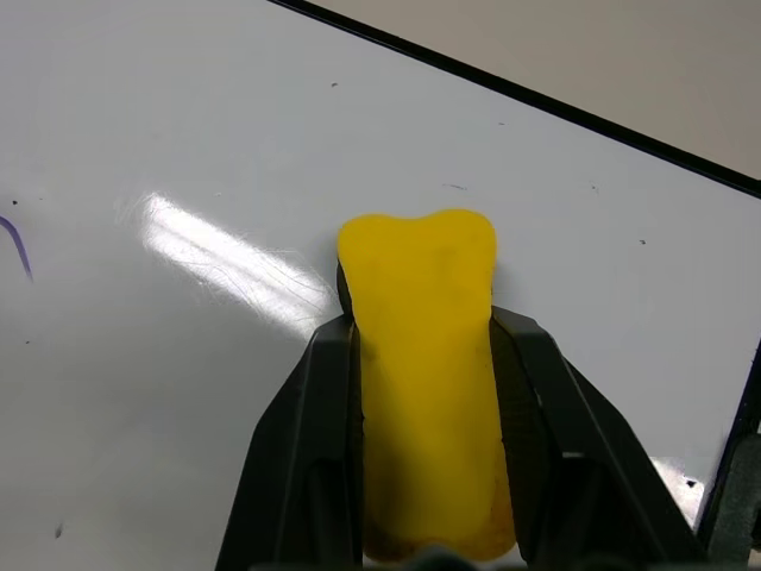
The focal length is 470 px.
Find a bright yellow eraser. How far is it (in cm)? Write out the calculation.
Location: (422, 358)
Opposite edges: (415, 217), (436, 544)
Size in the image = √((436 − 415)² + (544 − 217)²) = 328 px
Real size ≈ 6.4 cm
Depth = focal length × real size ÷ size in the image = 470 × 6.4 ÷ 328 = 9.2 cm
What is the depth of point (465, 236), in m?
0.102
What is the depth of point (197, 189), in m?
0.125
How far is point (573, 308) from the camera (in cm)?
11.4
